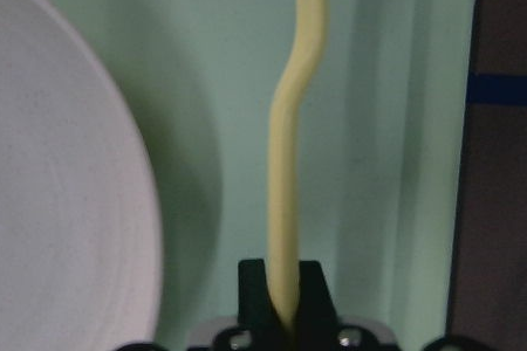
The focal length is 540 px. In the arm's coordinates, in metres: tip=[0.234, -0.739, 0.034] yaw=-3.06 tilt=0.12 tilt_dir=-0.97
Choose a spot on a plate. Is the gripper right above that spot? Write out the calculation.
Plate: pixel (32, 270)
Going straight down, the gripper lands at: (279, 295)
Gap right in the picture: about -0.084 m
Gap up in the picture: about 0.000 m
Picture right, in the arm's axes = (cos(yaw), sin(yaw)) = (cos(-3.06), sin(-3.06)) = (-0.997, -0.082)
Picture up, in the arm's axes = (-sin(yaw), cos(yaw)) = (0.082, -0.997)
Move = gap right * picture right + gap up * picture up = -0.084 * (-0.997, -0.082) + 0.000 * (0.082, -0.997) = (0.084, 0.007) m
New position = tip + move = (0.234, -0.739) + (0.084, 0.007) = (0.318, -0.732) m
Length of the move = sqrt(0.084^2 + 0.007^2) = 0.084 m
Lined up (within 0.02 m)? 0.084 >= 0.02, so no
